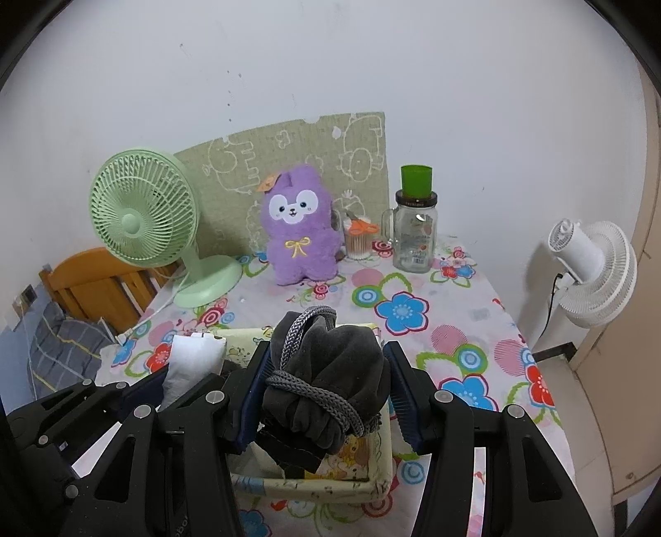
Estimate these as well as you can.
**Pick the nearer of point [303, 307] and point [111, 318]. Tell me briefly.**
Closer: point [303, 307]

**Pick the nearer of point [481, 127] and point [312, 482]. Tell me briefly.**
Closer: point [312, 482]

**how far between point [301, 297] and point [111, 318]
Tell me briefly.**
About 34 inches, straight-line.

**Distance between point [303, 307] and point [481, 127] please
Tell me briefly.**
Close to 20 inches.

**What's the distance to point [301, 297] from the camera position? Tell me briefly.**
Approximately 17 inches.

